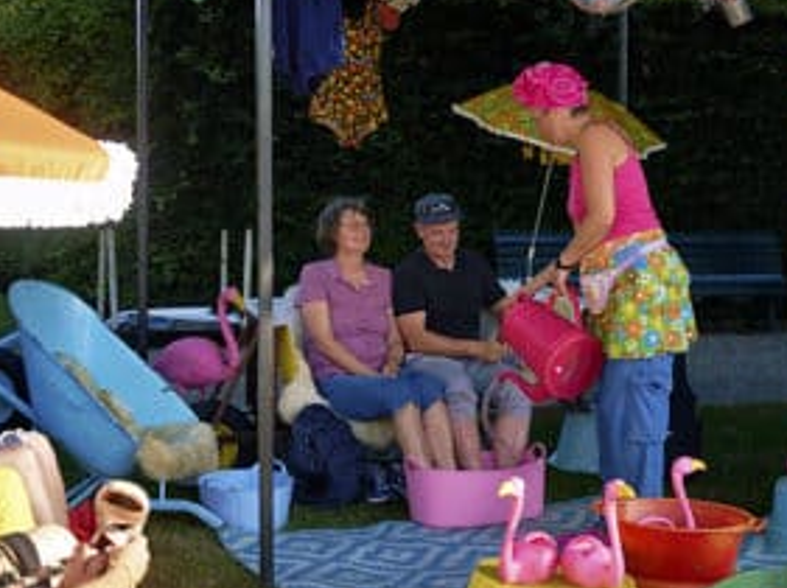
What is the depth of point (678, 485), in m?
4.47
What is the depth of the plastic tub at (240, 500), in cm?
592.6
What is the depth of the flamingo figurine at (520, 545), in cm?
420.7
